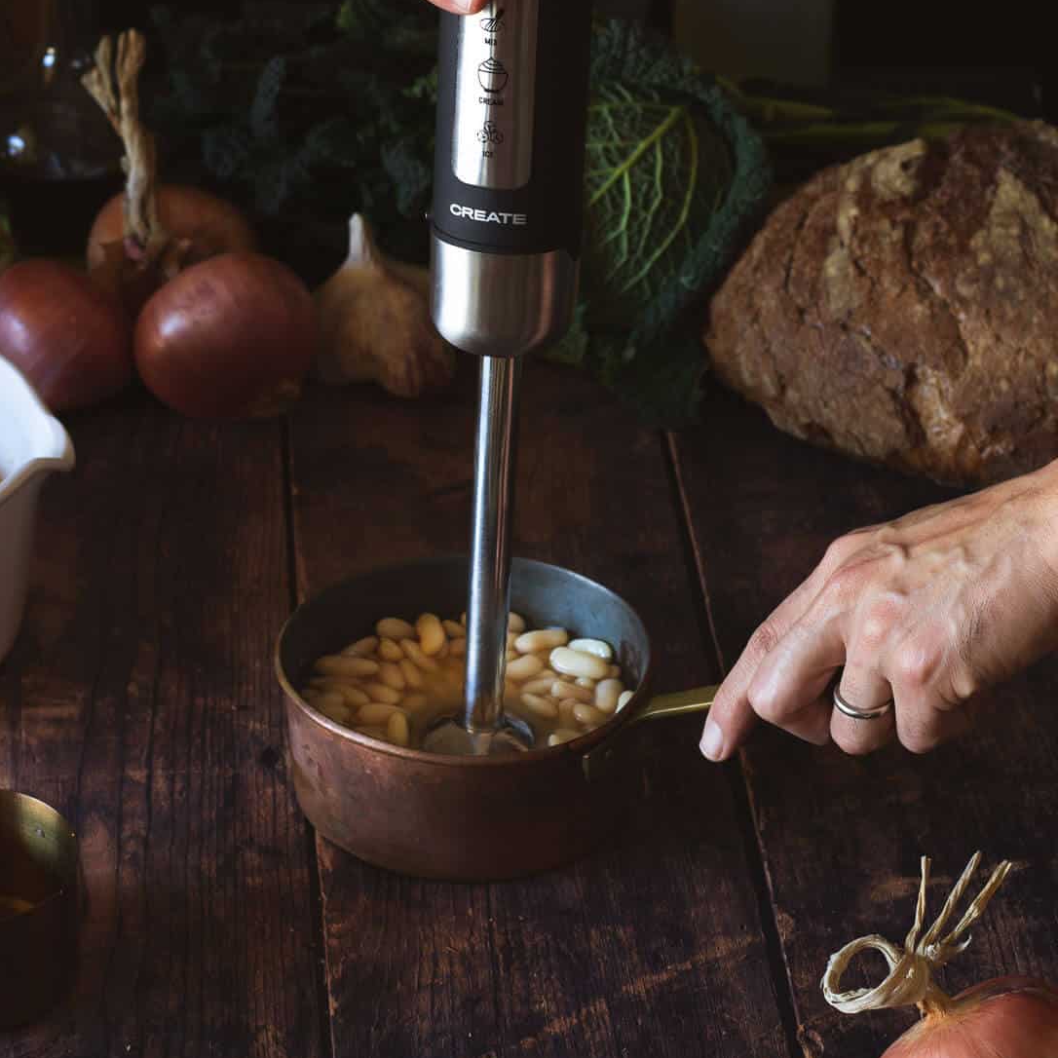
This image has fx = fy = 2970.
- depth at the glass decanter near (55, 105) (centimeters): 156
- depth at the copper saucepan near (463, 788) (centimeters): 108
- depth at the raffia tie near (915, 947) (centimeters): 99
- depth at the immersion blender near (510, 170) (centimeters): 101
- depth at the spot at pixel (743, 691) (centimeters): 108
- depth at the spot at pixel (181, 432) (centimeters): 143
